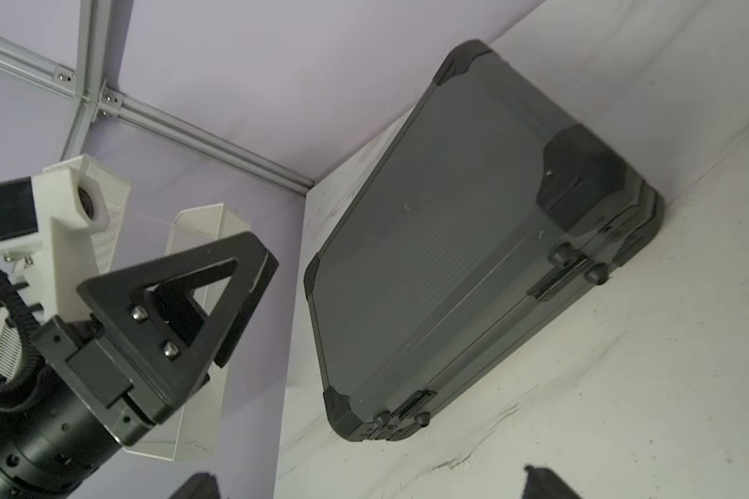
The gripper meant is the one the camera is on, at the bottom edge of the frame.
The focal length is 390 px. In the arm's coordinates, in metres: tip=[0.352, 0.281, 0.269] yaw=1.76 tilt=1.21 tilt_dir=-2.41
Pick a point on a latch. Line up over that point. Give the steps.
Latch: pixel (564, 273)
Going straight down, the gripper lands at: (710, 488)
Error right in the picture ~ -0.027 m
Error up in the picture ~ 0.125 m
Picture right, in the arm's axes = (cos(yaw), sin(yaw)) = (cos(1.76), sin(1.76)) = (-0.188, 0.982)
Picture up, in the arm's axes = (-sin(yaw), cos(yaw)) = (-0.982, -0.188)
Move = error right * picture right + error up * picture up = -0.027 * (-0.188, 0.982) + 0.125 * (-0.982, -0.188) = (-0.118, -0.050) m
Goal = tip + move = (0.352, 0.281) + (-0.118, -0.050) = (0.234, 0.231) m
Length of the move = sqrt((-0.118)**2 + (-0.050)**2) = 0.128 m
Lined up before moving (within 0.02 m)? 0.128 >= 0.02, so no
